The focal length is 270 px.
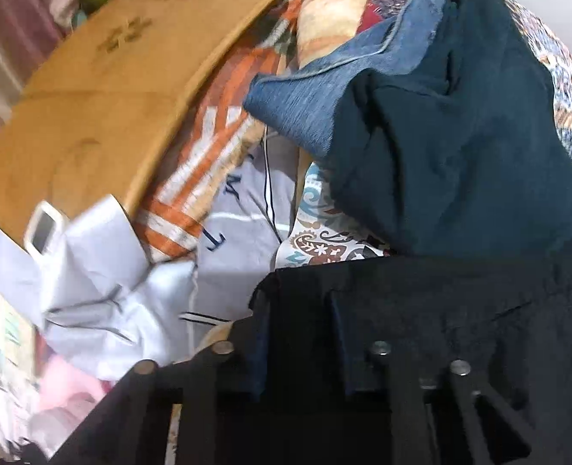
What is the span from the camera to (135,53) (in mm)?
199

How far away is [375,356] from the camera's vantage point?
75 mm

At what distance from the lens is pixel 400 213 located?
0.117 meters

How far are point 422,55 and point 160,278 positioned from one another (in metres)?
0.255

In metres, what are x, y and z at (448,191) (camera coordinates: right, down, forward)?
(0.084, -0.021, 0.118)

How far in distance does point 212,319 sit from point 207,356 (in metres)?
0.082

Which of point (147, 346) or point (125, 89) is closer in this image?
point (147, 346)

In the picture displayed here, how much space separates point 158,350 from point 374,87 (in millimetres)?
211

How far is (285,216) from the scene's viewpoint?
167 mm

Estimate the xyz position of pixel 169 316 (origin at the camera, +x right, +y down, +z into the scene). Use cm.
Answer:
(-8.5, 6.1, 17.3)

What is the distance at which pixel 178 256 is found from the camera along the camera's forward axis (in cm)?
20.5

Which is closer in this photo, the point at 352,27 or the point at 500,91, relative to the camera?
the point at 500,91

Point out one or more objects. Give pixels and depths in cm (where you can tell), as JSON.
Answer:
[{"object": "black pants", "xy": [495, 320]}, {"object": "patterned bed", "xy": [327, 229], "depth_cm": 14.1}, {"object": "wooden board", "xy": [99, 96], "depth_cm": 18.1}, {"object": "dark teal garment", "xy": [474, 135], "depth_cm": 12.7}]

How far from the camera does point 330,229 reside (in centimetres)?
14.1

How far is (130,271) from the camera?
6.20 inches

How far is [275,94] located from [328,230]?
0.081 m

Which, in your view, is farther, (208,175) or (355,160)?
(208,175)

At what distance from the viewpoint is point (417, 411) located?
5.0 cm
